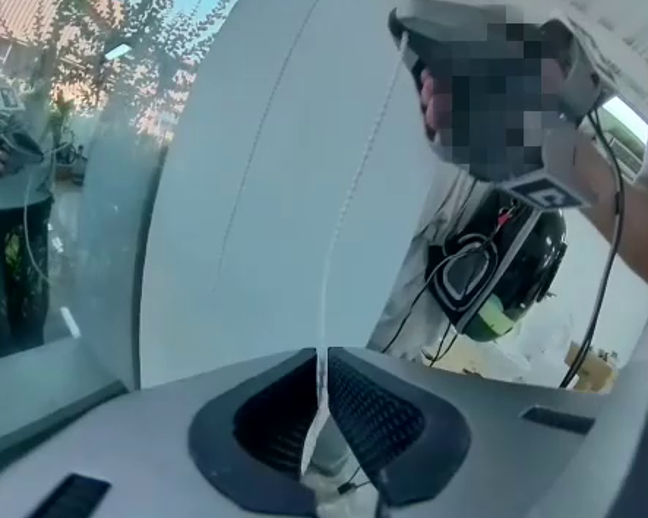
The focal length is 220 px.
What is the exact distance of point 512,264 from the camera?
0.40 m

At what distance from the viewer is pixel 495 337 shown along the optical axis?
0.43 metres

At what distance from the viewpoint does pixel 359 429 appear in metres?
0.08

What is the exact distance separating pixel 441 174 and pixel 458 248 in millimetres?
183

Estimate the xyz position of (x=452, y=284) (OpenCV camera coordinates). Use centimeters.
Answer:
(31.7, 6.7, 50.5)

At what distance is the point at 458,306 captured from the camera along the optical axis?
0.49 meters

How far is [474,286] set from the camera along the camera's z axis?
0.46 m

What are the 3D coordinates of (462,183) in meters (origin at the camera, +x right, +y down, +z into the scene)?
(0.337, -0.177, 0.466)

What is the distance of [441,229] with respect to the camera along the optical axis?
513mm

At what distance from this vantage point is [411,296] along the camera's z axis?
59.3 cm

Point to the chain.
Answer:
(331, 255)

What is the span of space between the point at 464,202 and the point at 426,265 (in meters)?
0.19

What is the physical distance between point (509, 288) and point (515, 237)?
114 mm

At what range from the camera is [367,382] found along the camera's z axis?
7.9cm
